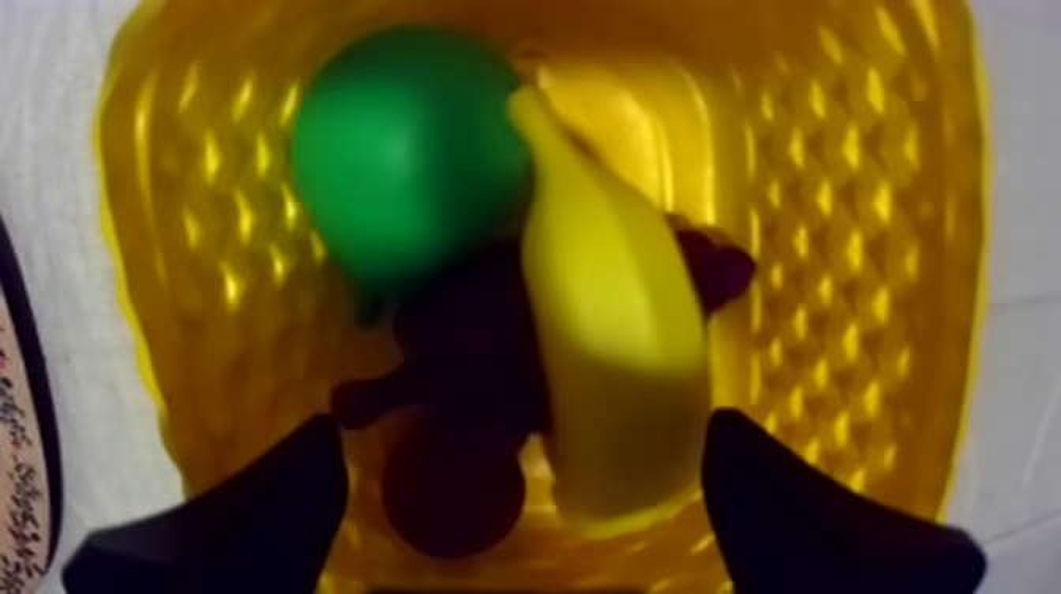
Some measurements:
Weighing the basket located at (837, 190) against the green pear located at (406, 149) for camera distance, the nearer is the green pear.
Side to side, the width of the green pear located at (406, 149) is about 59 millimeters.
